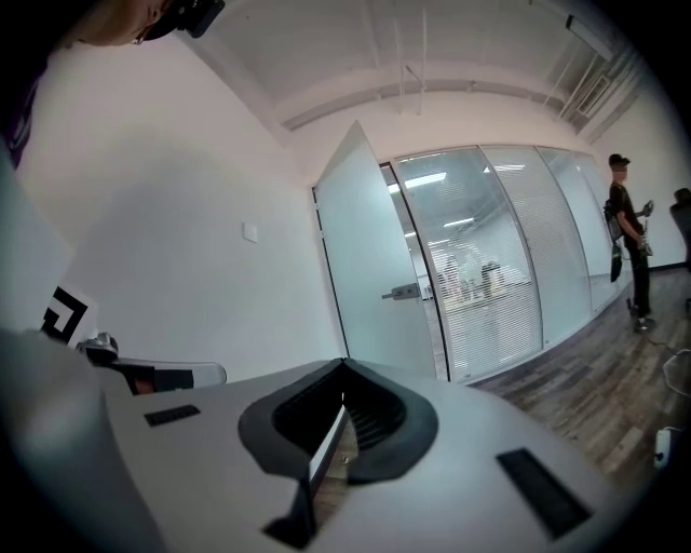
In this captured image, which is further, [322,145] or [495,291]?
[322,145]

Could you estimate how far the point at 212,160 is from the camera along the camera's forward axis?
0.50 metres

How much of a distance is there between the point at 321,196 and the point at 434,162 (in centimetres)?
120.1

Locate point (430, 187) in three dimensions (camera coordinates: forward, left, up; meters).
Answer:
(1.322, -0.800, 0.844)

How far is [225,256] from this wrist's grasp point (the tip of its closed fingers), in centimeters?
64.5

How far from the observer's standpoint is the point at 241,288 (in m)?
0.59

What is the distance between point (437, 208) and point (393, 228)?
2.654ft

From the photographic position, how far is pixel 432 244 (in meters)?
1.29

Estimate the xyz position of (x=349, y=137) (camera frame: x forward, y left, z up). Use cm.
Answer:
(101.4, -2.9, 105.6)

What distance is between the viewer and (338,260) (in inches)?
54.44

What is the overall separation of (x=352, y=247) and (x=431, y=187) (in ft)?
3.27

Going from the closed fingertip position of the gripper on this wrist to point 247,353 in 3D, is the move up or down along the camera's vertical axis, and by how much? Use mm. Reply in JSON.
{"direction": "down", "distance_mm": 243}

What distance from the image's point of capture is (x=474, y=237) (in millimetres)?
1197

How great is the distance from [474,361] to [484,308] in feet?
1.56

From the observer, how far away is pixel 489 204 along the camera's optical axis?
45.76 inches

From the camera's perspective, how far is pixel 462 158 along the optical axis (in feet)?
4.07

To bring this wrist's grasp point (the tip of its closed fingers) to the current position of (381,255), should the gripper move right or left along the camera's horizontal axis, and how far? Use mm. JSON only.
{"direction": "right", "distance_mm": 223}

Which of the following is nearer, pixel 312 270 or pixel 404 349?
pixel 404 349

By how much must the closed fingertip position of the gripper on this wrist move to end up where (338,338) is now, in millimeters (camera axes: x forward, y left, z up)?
(1305, 56, -506)

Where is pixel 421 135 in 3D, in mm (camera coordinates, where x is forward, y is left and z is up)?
(1332, -822, 1526)

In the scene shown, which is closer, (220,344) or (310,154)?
(220,344)

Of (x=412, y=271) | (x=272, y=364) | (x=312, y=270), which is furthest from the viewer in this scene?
(x=312, y=270)

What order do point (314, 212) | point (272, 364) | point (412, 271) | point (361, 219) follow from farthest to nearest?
point (314, 212) > point (361, 219) > point (412, 271) > point (272, 364)

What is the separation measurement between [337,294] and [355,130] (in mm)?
1337

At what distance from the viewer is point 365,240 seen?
3.467ft

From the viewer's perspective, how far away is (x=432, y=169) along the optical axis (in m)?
1.32

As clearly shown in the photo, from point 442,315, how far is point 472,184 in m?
1.30
